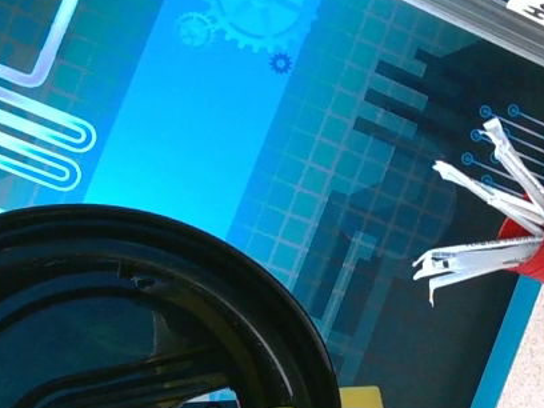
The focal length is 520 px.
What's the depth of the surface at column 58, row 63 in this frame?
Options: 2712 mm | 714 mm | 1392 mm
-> 714 mm
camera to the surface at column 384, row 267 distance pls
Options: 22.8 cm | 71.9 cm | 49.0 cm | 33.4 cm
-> 71.9 cm
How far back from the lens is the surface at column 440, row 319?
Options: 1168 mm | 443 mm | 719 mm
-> 719 mm
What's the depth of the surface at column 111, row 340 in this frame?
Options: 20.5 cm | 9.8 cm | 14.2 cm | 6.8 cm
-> 9.8 cm
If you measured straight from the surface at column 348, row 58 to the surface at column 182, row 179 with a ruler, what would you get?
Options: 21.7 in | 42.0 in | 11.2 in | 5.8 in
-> 11.2 in
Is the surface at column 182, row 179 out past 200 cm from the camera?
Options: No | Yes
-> No
